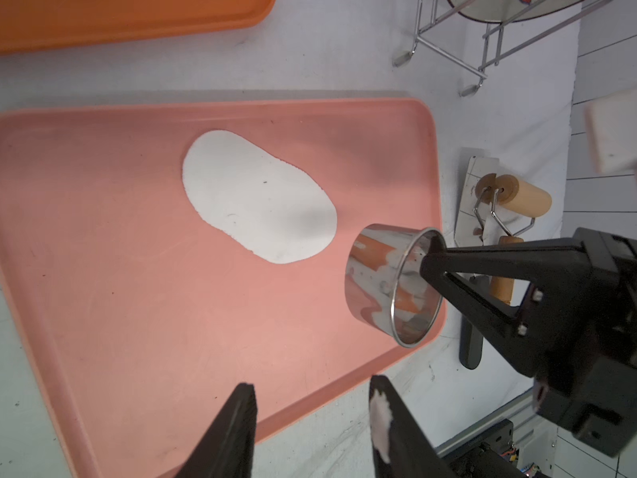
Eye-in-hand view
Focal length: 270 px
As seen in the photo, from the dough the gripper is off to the right.
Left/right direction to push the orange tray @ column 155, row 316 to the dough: right.
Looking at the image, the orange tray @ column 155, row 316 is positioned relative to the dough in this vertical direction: down.
